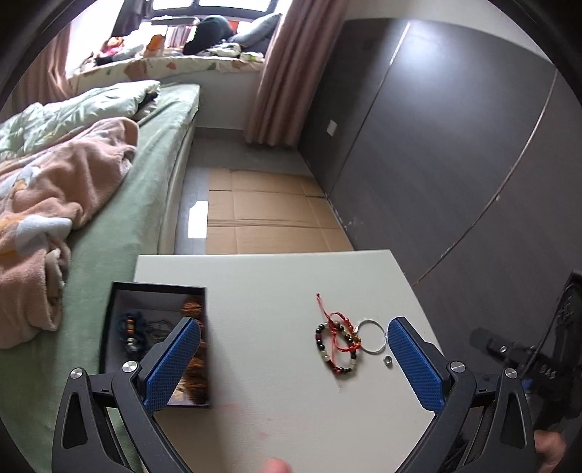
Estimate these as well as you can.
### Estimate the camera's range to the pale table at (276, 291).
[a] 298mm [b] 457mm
a

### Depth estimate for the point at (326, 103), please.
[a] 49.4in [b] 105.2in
a

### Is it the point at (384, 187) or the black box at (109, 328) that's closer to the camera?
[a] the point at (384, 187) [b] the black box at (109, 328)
b

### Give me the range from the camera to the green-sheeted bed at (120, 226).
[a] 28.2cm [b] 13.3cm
a

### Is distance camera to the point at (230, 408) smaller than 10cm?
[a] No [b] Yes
a

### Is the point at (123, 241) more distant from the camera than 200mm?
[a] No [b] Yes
b

